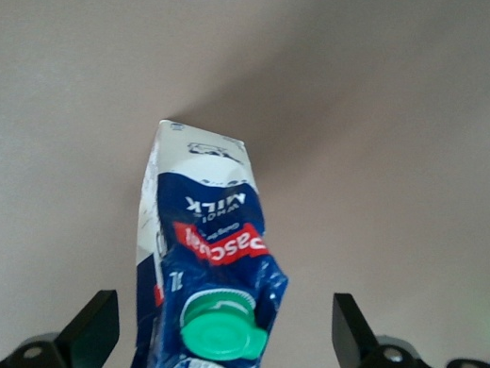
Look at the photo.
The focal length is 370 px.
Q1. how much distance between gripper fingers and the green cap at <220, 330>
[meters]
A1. The gap is 0.015 meters.

